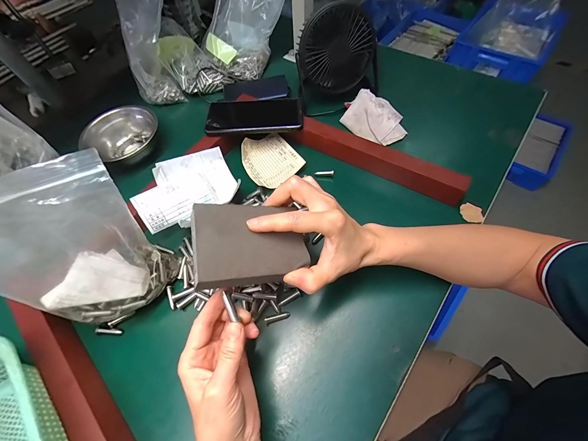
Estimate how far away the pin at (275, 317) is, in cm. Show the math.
Edge pixels: (264, 321), (289, 313)
True size ≈ 3.1 cm
Apparent size = √((289 - 264)² + (321 - 313)²) = 26 px
Focal length ≈ 260 px
Depth = focal length × true size / apparent size = 260 × 3.1 / 26 = 31.0 cm
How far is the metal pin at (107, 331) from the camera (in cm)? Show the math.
Edge pixels: (94, 331), (123, 332)
True size ≈ 3.6 cm
Apparent size = √((123 - 94)² + (332 - 331)²) = 29 px
Depth = focal length × true size / apparent size = 260 × 3.6 / 29 = 32.3 cm
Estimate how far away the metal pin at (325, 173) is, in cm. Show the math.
Edge pixels: (314, 173), (334, 173)
True size ≈ 3.2 cm
Apparent size = 334 - 314 = 20 px
Depth = focal length × true size / apparent size = 260 × 3.2 / 20 = 41.6 cm
